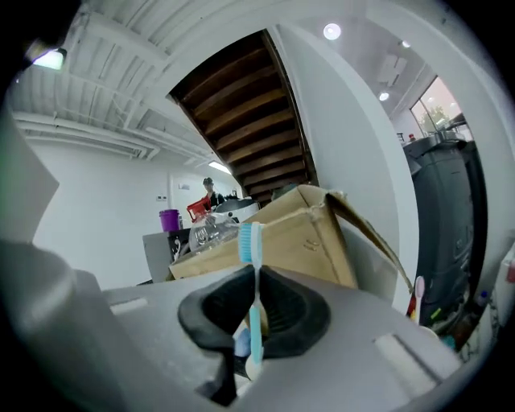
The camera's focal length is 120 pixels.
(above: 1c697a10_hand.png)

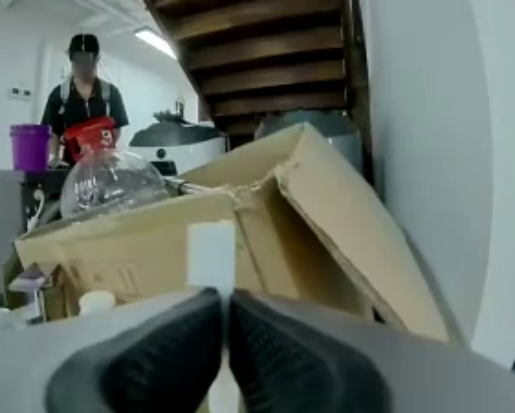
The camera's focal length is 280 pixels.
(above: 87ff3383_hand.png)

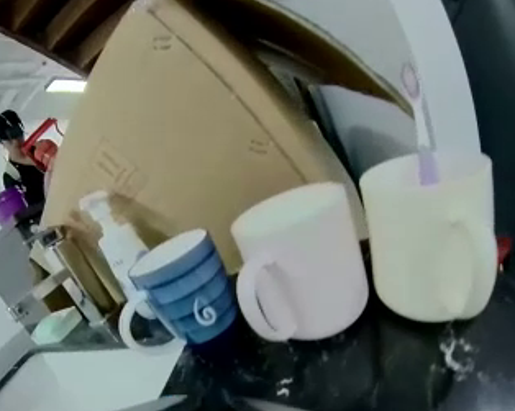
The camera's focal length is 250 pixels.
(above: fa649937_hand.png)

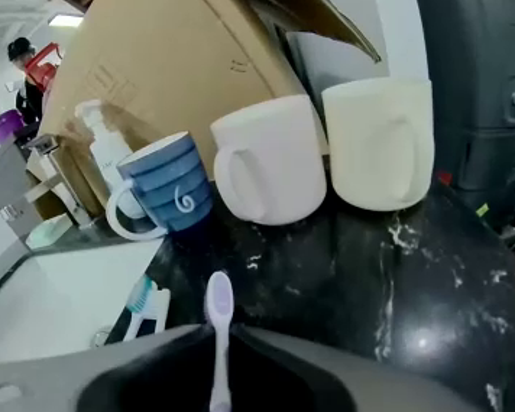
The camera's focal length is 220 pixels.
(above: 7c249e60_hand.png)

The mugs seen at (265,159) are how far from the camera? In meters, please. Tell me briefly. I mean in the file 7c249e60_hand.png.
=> Roughly 0.15m from the viewpoint.
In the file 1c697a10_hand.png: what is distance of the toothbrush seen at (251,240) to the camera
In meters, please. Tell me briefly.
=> Close to 0.10m.
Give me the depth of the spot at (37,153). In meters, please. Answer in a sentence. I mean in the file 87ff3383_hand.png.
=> That's 0.81m.
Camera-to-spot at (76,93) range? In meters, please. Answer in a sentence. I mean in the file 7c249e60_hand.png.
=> The depth is 0.23m.
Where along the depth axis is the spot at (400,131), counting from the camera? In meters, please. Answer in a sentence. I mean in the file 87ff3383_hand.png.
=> It's roughly 1.06m from the lens.
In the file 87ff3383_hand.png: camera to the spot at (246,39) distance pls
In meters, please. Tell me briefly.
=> Around 1.73m.
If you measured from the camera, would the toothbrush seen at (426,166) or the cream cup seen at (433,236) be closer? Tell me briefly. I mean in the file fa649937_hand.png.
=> Should be the cream cup.
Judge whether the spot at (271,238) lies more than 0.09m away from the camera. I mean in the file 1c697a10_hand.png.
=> Yes
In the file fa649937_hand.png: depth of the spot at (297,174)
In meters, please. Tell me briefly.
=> 0.25m or so.
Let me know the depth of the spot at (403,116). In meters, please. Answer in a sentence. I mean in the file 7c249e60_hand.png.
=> That's 0.12m.
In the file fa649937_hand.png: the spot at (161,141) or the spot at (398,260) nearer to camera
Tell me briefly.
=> The spot at (398,260).
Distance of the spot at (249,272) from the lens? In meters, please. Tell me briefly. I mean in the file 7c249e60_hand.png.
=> Roughly 0.15m from the viewpoint.
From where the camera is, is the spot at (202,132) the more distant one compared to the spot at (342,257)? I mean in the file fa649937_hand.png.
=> Yes
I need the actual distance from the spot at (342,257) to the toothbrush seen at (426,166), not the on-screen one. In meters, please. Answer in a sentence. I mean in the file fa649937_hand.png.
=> They're about 0.09m apart.
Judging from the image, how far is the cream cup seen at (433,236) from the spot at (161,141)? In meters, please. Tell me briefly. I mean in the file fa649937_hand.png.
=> Looks like 0.24m.
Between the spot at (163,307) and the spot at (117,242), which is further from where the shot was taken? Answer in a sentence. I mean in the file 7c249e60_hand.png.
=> I'd go with the spot at (117,242).
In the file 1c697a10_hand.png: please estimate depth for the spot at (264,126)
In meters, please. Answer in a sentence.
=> I'd estimate 1.41m.
